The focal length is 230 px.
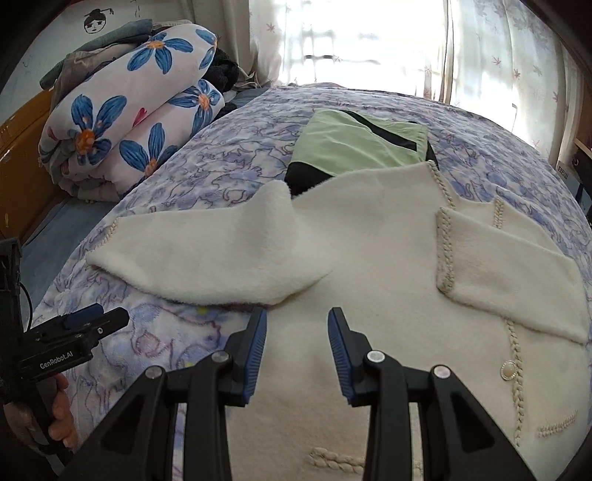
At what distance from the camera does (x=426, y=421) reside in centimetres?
5.3

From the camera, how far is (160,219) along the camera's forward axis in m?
0.344

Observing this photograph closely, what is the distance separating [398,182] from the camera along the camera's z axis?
1.026 ft

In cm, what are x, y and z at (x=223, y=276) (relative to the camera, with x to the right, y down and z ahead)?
(-8.1, 2.3, 23.8)

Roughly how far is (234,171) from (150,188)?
217 mm

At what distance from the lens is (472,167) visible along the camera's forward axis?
0.405m

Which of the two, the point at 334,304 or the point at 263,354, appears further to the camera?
the point at 334,304

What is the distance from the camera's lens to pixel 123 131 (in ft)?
1.199

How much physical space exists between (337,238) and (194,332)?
0.653ft

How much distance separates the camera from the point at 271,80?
1.008 m

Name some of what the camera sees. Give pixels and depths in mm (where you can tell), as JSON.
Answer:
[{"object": "rolled floral quilt", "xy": [130, 126], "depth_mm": 375}, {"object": "pearl button", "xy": [508, 370]}]

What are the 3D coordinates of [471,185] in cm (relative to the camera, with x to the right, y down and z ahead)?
(36.4, -14.5, 35.4)

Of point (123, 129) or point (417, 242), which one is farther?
point (123, 129)

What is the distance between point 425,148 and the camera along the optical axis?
36.3 cm

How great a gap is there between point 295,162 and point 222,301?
0.863ft

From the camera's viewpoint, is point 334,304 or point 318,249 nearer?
point 334,304

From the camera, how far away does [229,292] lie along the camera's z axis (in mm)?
216

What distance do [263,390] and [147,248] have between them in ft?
0.893
